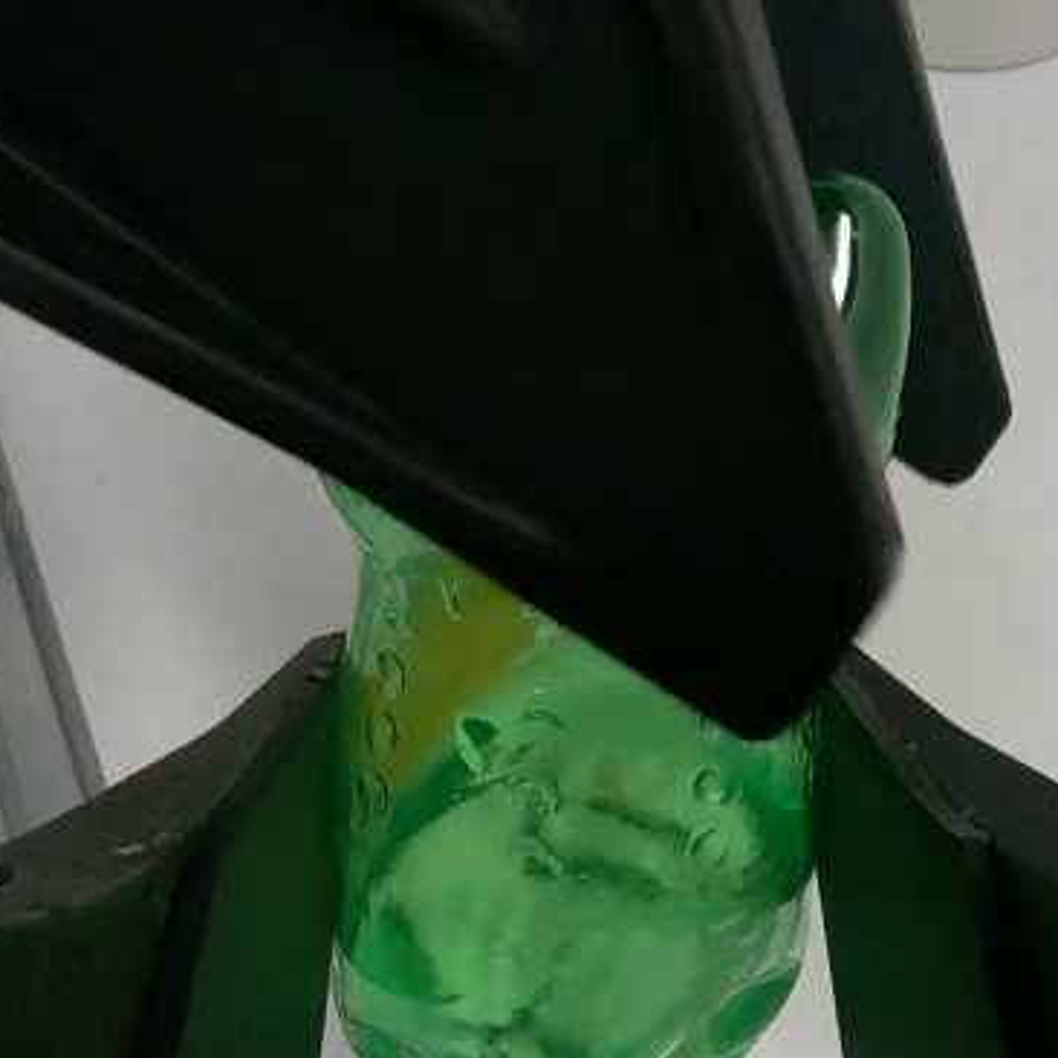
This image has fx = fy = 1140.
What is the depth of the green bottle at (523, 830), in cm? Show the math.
Physical size: about 5.1 cm
Endpoints: (343, 832), (811, 827)
Size in pixels = sqrt((811 - 343)^2 + (832 - 827)^2) = 468 px
Distance from the camera = focal length * physical size / size in pixels = 1140 * 5.1 / 468 = 12.4 cm
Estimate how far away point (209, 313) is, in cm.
7.2
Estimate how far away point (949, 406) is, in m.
0.160
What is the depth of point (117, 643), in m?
0.444
